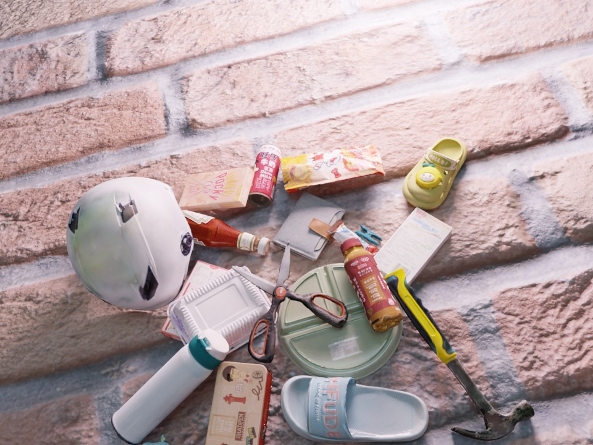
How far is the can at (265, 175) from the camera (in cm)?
119.7
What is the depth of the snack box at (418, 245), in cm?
108.6
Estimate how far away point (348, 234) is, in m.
1.09
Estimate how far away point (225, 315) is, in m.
0.99
